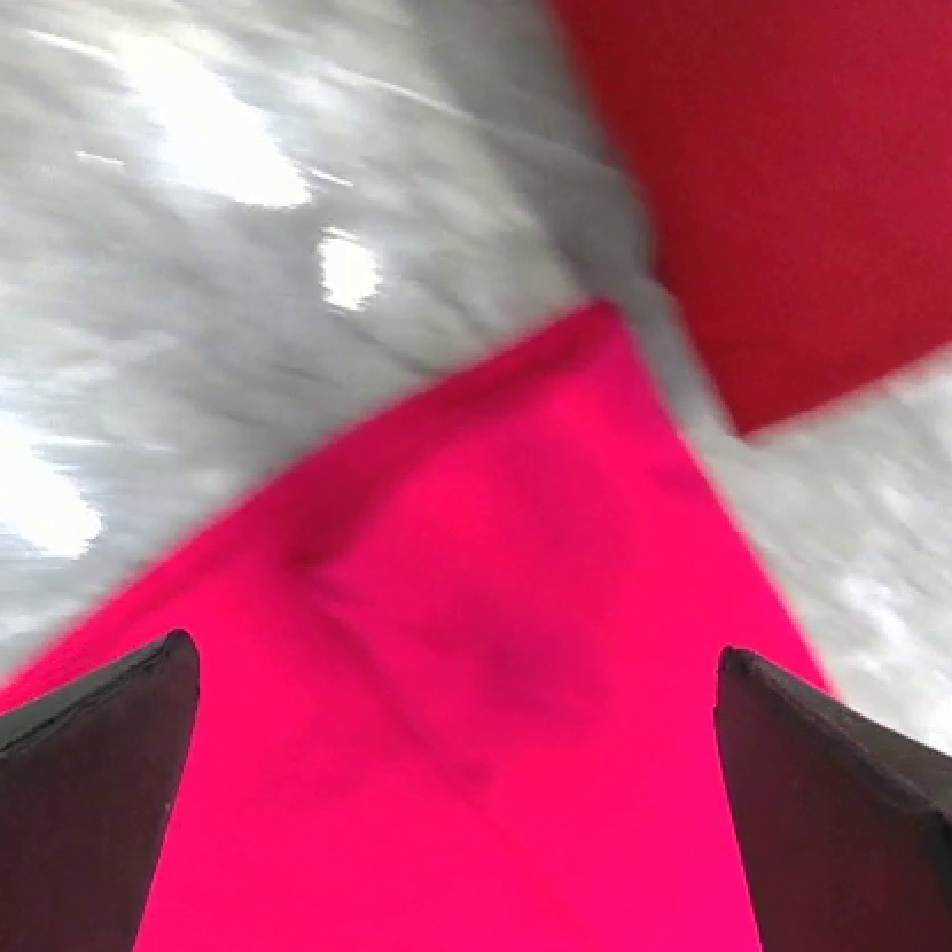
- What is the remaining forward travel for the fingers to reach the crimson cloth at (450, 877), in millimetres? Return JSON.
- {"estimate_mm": 13}
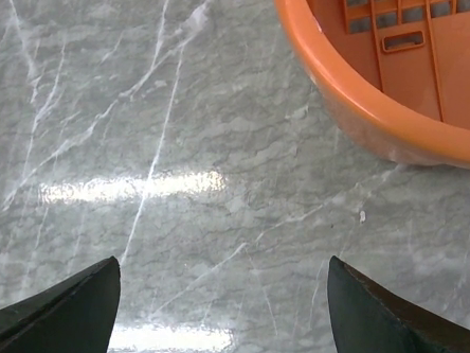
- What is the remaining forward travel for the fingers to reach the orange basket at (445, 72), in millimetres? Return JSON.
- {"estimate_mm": 150}
